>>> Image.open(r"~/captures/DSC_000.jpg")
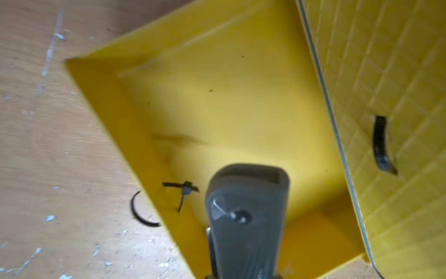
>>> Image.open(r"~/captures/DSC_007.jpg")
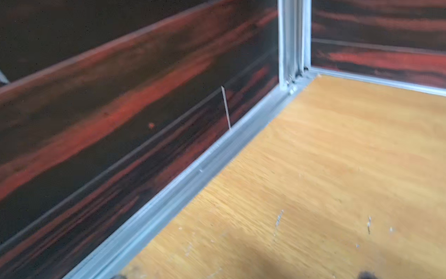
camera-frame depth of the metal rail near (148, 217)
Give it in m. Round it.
0.30 metres
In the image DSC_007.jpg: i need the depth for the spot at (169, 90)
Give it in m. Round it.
0.30 metres
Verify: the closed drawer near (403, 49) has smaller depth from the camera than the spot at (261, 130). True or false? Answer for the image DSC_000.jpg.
true
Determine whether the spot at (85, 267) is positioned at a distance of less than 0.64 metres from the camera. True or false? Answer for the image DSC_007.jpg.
true
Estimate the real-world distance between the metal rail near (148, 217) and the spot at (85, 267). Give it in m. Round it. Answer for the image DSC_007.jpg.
0.08 metres
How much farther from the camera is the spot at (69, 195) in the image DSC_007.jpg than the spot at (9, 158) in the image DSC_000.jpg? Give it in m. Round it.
0.07 metres
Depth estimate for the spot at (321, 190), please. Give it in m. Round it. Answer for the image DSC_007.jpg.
0.26 metres
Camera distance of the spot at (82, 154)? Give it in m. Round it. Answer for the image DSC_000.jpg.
0.19 metres
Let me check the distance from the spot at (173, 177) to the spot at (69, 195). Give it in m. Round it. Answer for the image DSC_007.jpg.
0.13 metres
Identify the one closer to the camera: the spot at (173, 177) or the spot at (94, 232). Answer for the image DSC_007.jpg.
the spot at (94, 232)
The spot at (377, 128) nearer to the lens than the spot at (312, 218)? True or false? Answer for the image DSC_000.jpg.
true
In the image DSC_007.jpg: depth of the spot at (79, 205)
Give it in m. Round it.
0.26 metres
